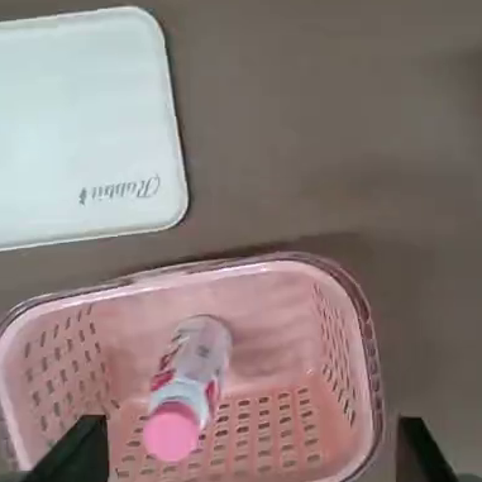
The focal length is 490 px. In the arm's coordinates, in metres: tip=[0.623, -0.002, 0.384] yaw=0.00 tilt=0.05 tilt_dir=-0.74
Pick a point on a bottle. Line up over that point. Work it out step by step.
Bottle: pixel (185, 385)
Where the gripper would land: (267, 256)
Gap right in the picture ≈ -0.063 m
Gap up in the picture ≈ -0.077 m
Picture right, in the arm's axes = (cos(yaw), sin(yaw)) = (cos(0.00), sin(0.00)) = (1.000, 0.000)
Picture up, in the arm's axes = (-sin(yaw), cos(yaw)) = (0.000, 1.000)
Move = gap right · picture right + gap up · picture up = -0.063 · (1.000, 0.000) + (-0.077) · (0.000, 1.000) = (-0.063, -0.077) m
New position = tip + move = (0.623, -0.002) + (-0.063, -0.077) = (0.560, -0.079) m
Length of the move = √((-0.063)² + (-0.077)²) = 0.099 m
Lined up to begin with (within 0.02 m)? 0.099 ≥ 0.02, so no
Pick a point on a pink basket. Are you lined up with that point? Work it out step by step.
Pink basket: pixel (295, 428)
Where the gripper would land: (267, 256)
Gap right in the picture ≈ 0.026 m
Gap up in the picture ≈ -0.157 m
Picture right, in the arm's axes = (cos(yaw), sin(yaw)) = (cos(0.00), sin(0.00)) = (1.000, 0.000)
Picture up, in the arm's axes = (-sin(yaw), cos(yaw)) = (0.000, 1.000)
Move = gap right · picture right + gap up · picture up = 0.026 · (1.000, 0.000) + (-0.157) · (0.000, 1.000) = (0.026, -0.157) m
New position = tip + move = (0.623, -0.002) + (0.026, -0.157) = (0.649, -0.159) m
Length of the move = √(0.026² + (-0.157)²) = 0.159 m
Lined up (within 0.02 m)? 0.159 ≥ 0.02, so no
